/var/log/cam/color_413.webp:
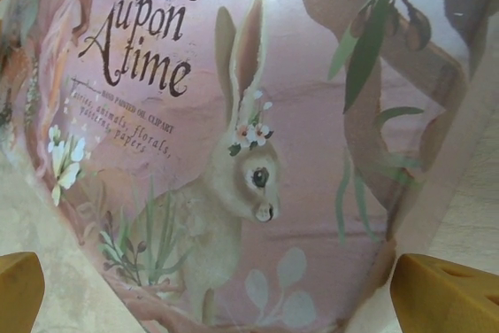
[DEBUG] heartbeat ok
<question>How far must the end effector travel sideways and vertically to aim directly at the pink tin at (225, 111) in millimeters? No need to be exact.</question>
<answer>2 mm to the right, 40 mm up</answer>
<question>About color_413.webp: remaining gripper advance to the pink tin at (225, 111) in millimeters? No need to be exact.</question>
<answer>14 mm</answer>
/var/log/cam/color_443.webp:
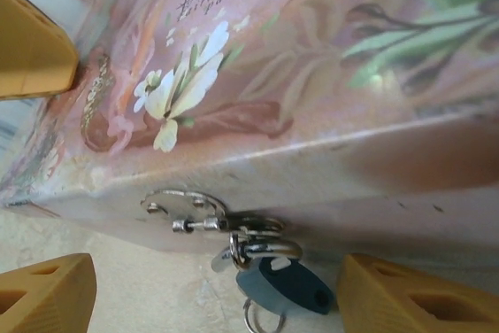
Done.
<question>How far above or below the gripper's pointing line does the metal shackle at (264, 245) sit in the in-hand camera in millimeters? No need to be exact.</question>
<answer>14 mm up</answer>
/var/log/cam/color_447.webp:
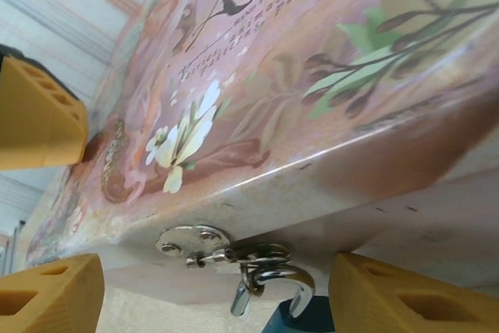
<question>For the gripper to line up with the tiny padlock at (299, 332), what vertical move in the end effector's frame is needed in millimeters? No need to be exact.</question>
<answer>25 mm down</answer>
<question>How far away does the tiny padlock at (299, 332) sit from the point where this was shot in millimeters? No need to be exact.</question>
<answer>104 mm</answer>
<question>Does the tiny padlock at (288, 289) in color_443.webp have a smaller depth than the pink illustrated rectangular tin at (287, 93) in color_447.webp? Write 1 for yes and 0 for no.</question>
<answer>0</answer>
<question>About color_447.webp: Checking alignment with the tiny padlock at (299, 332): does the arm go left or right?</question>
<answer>right</answer>
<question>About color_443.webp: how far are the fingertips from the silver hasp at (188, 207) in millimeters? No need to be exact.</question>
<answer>28 mm</answer>
